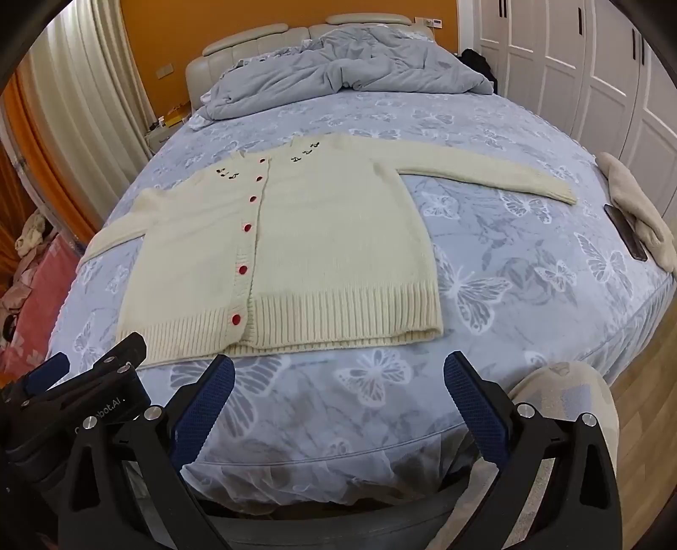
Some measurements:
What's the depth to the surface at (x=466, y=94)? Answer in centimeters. about 87.1 cm
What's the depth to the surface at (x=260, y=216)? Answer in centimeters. about 39.5 cm
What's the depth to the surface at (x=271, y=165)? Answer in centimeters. about 52.6 cm
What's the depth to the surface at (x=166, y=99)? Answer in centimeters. about 141.4 cm
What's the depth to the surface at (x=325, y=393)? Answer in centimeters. about 24.4 cm
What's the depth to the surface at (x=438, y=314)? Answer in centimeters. about 25.9 cm
